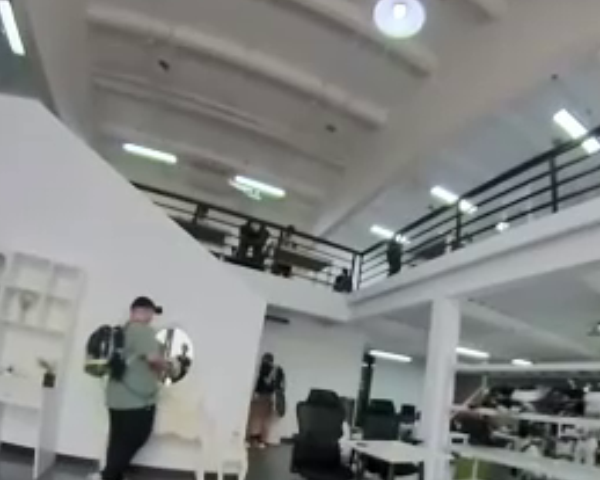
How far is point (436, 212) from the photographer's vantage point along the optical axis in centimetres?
506.6

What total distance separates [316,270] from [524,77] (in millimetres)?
4601

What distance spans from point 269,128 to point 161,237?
4695mm

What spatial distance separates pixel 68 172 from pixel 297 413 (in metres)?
3.680

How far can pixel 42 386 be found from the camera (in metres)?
2.889

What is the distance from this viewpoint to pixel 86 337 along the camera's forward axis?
11.149ft

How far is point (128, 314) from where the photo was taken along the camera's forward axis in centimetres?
363.4

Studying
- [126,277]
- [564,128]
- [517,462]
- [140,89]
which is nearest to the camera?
[517,462]

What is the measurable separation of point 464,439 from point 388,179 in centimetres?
484.7

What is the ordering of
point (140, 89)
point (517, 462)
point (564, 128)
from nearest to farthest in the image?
point (517, 462) → point (564, 128) → point (140, 89)

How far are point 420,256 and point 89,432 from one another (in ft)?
17.139

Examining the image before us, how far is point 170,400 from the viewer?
3.464 meters

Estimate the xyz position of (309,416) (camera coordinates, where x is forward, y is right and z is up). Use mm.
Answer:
(3223, 57, -1754)

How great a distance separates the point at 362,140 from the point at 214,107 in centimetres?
325.0

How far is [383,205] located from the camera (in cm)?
969.6

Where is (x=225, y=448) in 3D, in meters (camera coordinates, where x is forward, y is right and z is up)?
(3.344, -0.876, -2.194)

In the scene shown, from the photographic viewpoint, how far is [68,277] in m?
3.504

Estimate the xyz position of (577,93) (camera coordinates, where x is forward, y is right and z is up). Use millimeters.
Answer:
(5117, 4694, 2898)

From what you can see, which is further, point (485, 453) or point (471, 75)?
point (471, 75)

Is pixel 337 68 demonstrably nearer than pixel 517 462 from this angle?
No

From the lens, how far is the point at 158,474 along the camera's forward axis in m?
3.209

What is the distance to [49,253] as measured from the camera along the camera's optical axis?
137.86 inches

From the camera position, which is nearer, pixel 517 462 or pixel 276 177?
pixel 517 462
